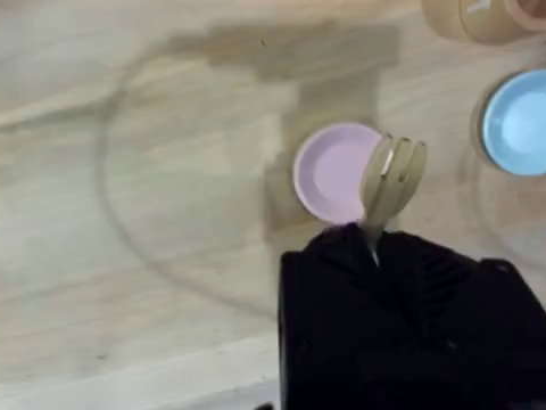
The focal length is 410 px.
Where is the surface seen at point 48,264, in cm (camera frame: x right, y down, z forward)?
(-18.7, 5.0, 34.5)

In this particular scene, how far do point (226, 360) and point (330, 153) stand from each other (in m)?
0.20

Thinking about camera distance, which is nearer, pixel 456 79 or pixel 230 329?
pixel 456 79

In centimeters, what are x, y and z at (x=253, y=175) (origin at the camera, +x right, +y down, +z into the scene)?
(-1.6, -2.3, 33.0)

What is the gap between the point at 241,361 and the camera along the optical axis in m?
0.37

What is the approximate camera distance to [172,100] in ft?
1.04

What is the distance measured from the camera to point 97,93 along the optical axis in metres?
0.32

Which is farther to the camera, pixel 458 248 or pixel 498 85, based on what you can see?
pixel 458 248

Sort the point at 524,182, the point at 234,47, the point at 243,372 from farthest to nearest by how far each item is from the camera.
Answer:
1. the point at 243,372
2. the point at 524,182
3. the point at 234,47

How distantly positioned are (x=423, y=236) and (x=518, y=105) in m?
0.12

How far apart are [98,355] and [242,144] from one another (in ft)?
0.74

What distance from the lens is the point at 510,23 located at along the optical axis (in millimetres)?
263

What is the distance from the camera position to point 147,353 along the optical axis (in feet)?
1.20

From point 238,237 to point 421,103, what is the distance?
179 millimetres

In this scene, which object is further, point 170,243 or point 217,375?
point 217,375

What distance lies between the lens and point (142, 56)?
1.017ft

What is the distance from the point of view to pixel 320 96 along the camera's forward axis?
12.49 inches

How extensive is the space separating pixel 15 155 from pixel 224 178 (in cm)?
16.4

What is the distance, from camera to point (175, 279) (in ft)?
1.15

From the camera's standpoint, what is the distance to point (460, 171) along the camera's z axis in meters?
0.33

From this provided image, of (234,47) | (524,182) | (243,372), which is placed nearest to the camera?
(234,47)

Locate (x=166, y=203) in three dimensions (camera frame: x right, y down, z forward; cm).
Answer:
(-8.6, -0.1, 33.4)

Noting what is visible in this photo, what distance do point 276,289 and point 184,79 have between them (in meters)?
0.18
